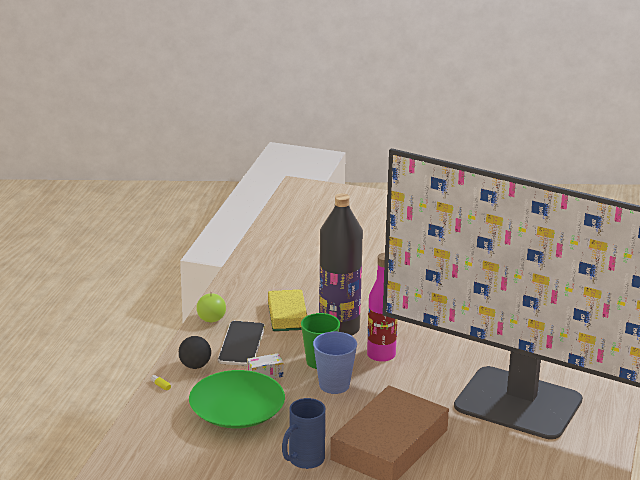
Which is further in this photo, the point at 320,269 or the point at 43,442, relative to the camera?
the point at 43,442

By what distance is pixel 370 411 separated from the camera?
2.744 metres

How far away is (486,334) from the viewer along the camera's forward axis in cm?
282.0

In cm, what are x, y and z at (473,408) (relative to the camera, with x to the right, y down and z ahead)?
(29.8, 32.7, 282.9)

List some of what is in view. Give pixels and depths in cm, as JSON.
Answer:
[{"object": "ball", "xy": [194, 352], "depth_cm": 291.2}, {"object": "bottle", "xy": [341, 266], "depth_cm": 297.6}]

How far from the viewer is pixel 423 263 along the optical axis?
2817 millimetres

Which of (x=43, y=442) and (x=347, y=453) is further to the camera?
(x=43, y=442)

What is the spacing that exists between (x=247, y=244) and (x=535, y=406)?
2.870ft

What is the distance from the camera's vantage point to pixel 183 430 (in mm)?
2772

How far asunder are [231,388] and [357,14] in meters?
2.533

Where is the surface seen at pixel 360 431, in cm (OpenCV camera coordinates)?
(7.5, 35.3, 268.9)

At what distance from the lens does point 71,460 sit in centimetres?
398.1

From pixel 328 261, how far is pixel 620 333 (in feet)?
2.057

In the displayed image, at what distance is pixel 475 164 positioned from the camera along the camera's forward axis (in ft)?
17.828

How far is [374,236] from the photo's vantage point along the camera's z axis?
135.64 inches

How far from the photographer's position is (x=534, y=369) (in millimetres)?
2816

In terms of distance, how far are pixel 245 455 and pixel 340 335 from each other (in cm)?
33.5

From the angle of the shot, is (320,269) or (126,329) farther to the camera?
(126,329)
